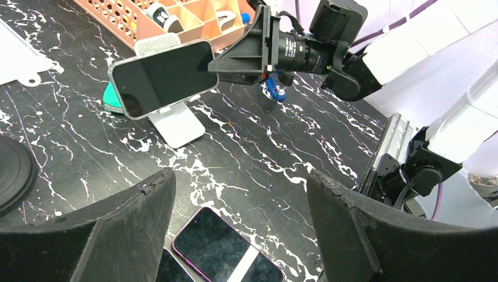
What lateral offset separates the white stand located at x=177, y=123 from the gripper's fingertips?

4.2 inches to the left

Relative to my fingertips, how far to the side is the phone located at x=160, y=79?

4.4 inches to the left

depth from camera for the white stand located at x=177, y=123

roughly 16.2 inches

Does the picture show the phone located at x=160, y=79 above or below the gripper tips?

above

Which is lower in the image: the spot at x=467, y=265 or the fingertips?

the spot at x=467, y=265

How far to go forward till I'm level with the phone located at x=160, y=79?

roughly 7.9 inches

